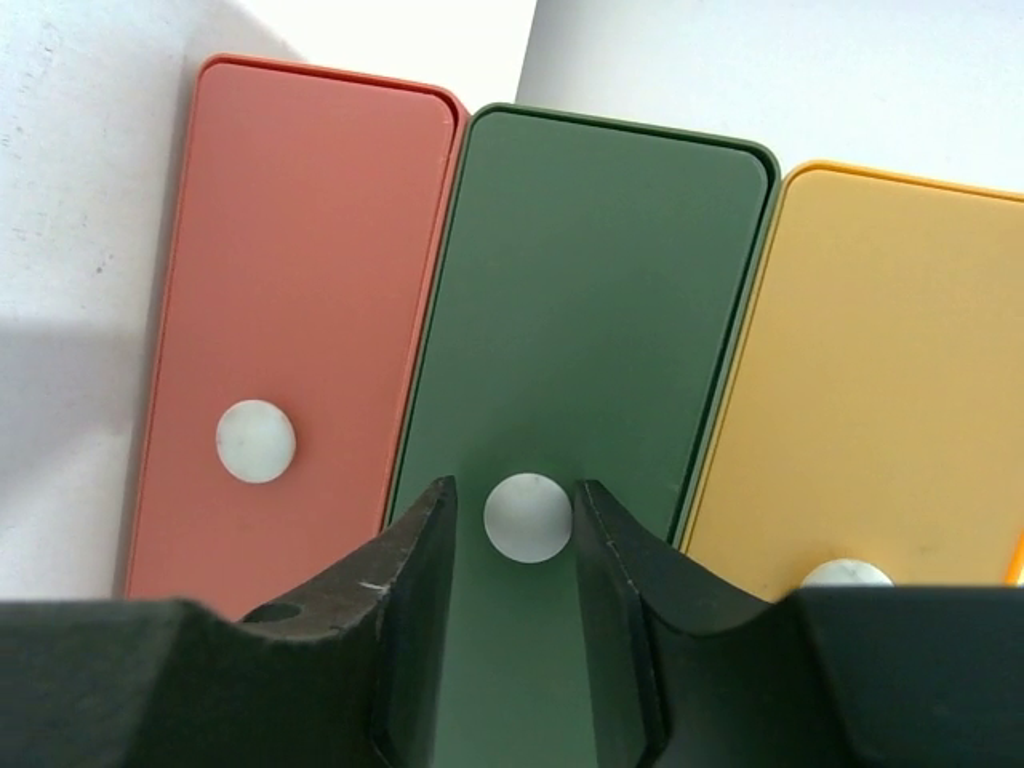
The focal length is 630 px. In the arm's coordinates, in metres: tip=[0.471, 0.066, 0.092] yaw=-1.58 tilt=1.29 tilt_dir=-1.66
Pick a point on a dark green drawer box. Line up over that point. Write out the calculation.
Dark green drawer box: at (592, 272)
Spot straight below the gripper: (511, 487)
Gap right in the picture ≈ 0.038 m
Gap up in the picture ≈ 0.036 m
Picture right, in the arm's axes = (cos(yaw), sin(yaw)) = (cos(-1.58), sin(-1.58)) = (-0.009, -1.000)
Picture up, in the arm's axes = (-sin(yaw), cos(yaw)) = (1.000, -0.009)
Move = gap right × picture right + gap up × picture up = 0.038 × (-0.009, -1.000) + 0.036 × (1.000, -0.009) = (0.036, -0.038) m
Target = tip + move = (0.471, 0.066) + (0.036, -0.038) = (0.507, 0.028) m
Distance to move = √(0.036² + (-0.038)²) = 0.052 m
Already lined up (within 0.02 m)? 0.052 ≥ 0.02, so no
